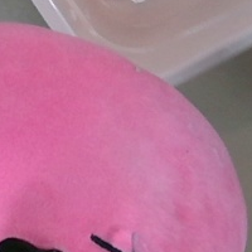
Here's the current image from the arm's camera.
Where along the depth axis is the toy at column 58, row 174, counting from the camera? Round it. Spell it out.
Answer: nineteen centimetres
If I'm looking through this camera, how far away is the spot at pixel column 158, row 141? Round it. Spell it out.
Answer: twenty centimetres
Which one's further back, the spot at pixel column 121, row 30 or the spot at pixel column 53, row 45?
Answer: the spot at pixel column 121, row 30
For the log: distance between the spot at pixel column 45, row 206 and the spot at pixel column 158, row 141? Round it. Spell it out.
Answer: five centimetres
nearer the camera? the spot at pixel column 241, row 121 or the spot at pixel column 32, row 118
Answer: the spot at pixel column 32, row 118
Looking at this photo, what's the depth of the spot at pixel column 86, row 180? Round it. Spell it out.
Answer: nineteen centimetres
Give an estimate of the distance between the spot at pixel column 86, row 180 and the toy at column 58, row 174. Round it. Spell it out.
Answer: one centimetre
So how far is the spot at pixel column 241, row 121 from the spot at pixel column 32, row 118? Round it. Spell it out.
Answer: thirty-seven centimetres
